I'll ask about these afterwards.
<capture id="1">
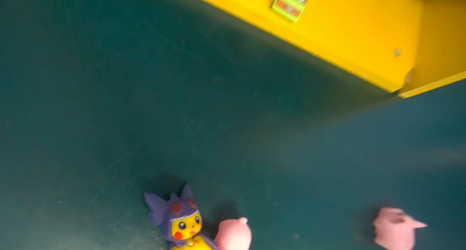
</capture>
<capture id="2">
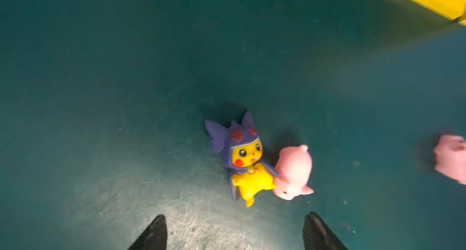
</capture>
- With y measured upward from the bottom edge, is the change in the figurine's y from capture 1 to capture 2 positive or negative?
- Positive
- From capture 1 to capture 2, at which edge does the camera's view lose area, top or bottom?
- Top
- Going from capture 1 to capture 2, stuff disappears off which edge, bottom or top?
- Top
